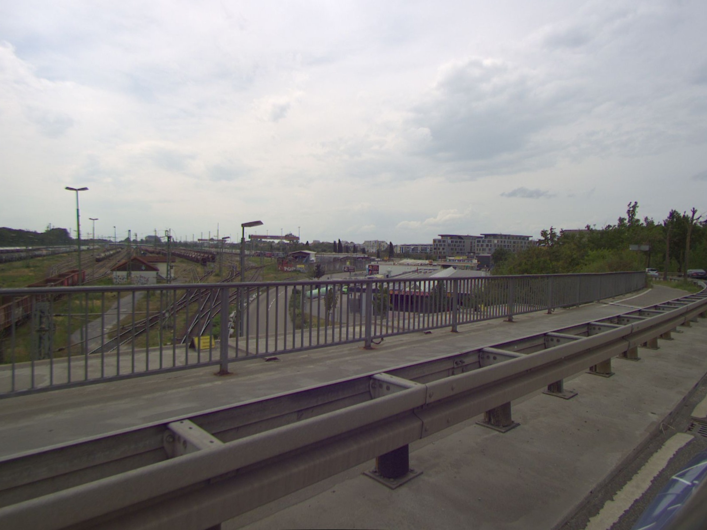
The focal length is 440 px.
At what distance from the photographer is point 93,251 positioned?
57.5 metres

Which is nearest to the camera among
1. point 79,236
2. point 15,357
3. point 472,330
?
point 472,330

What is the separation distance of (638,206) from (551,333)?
64211mm

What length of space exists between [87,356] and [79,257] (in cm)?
1736

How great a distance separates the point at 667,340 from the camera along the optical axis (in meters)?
7.96

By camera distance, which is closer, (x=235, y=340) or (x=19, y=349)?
(x=19, y=349)

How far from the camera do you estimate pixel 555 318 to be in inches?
399

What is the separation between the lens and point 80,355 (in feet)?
122

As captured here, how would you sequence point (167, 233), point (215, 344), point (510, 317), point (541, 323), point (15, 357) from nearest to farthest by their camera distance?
point (541, 323) < point (510, 317) < point (15, 357) < point (215, 344) < point (167, 233)

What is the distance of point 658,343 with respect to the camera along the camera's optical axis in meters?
7.44

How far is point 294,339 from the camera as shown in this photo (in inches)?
1809

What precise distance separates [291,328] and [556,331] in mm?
45448

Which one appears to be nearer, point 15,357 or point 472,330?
point 472,330

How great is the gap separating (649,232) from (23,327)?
58.9 m

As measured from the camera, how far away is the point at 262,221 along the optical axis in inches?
660

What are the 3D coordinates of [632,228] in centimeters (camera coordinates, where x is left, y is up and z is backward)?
(-3788, 479, -6128)

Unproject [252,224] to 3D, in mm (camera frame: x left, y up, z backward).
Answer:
(3879, 1496, -16595)

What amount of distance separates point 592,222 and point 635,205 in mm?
12914

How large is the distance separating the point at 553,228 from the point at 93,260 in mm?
62789

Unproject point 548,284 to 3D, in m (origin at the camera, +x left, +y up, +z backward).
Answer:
(-4.90, -0.47, -11.29)

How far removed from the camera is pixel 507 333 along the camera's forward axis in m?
8.02

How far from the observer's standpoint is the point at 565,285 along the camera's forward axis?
40.4ft

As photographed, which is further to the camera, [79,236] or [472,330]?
[79,236]
